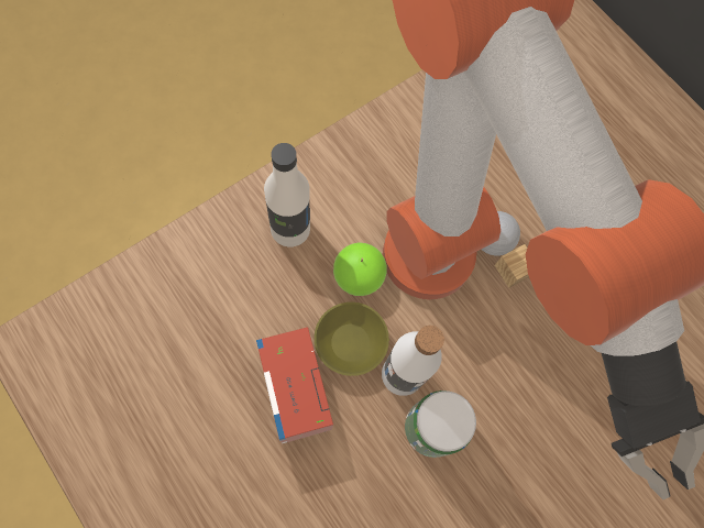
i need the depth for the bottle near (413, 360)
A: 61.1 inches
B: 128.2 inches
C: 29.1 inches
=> C
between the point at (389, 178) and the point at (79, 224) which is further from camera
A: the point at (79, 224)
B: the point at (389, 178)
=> A
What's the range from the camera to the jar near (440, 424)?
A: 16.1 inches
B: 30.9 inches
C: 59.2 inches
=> B
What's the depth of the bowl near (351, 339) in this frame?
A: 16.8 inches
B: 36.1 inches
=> B
